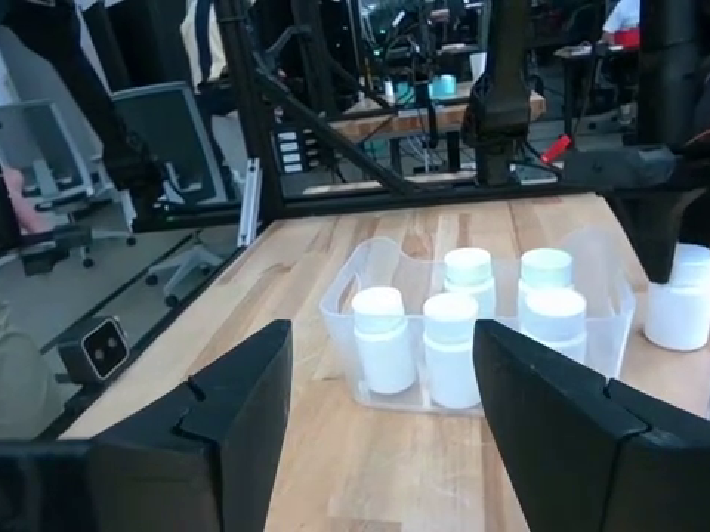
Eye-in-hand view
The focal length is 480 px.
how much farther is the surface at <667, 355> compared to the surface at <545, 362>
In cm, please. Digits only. 27.1
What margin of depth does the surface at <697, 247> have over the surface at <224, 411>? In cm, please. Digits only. 28.1
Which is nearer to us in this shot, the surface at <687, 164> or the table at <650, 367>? surface at <687, 164>
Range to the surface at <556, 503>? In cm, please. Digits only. 7.3
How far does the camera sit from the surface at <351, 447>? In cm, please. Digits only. 31.7
